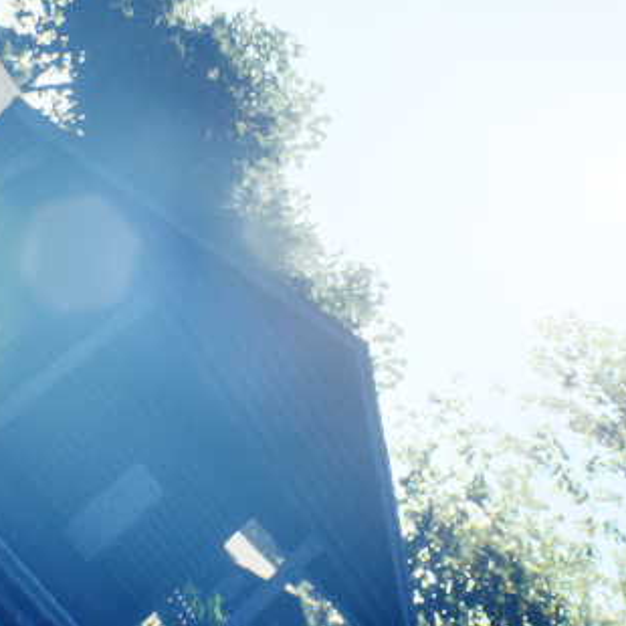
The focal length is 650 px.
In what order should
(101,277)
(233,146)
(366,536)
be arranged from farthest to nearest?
(233,146) > (366,536) > (101,277)

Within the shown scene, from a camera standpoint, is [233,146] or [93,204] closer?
[93,204]

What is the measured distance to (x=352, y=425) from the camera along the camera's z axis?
11090 millimetres

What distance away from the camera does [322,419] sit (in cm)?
1074

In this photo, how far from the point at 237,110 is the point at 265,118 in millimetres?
7395

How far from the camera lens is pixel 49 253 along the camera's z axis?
41.2ft

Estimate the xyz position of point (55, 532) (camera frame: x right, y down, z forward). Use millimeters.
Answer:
(-5338, 4442, 13081)

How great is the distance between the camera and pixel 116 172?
7632mm

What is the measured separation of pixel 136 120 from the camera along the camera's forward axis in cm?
4320

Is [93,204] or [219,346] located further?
[219,346]

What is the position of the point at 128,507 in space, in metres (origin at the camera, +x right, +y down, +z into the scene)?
(-4.22, 4.28, 14.48)

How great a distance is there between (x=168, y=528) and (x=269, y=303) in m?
7.77

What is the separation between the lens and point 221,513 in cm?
1584

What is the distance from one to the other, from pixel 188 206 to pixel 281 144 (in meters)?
8.68

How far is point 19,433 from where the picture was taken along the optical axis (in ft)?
42.2

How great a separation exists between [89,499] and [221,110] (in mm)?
33694

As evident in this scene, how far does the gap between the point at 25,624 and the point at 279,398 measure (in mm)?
4551

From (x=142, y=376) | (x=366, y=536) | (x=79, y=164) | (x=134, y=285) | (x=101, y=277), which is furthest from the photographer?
(x=142, y=376)

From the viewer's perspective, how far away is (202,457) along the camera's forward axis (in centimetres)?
1533

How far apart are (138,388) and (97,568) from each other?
13.2ft

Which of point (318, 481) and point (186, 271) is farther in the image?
point (318, 481)

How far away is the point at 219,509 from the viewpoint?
15.8 meters

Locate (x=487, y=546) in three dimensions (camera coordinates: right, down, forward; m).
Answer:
(12.04, 16.65, 52.92)
